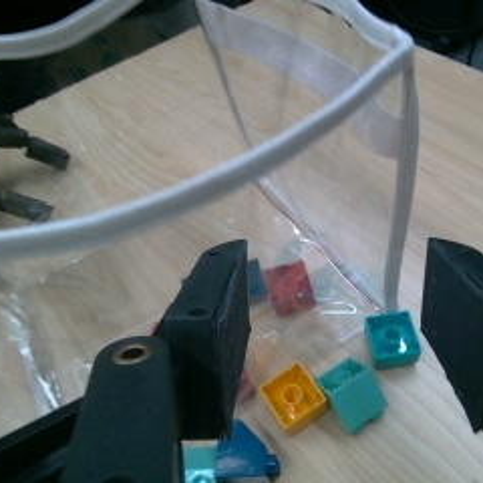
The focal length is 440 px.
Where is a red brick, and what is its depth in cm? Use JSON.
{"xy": [290, 288], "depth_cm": 32.6}
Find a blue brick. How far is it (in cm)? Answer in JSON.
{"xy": [240, 453], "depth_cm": 25.0}
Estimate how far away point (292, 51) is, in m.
0.277
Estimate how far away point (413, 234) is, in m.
0.376
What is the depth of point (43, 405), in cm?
30.7
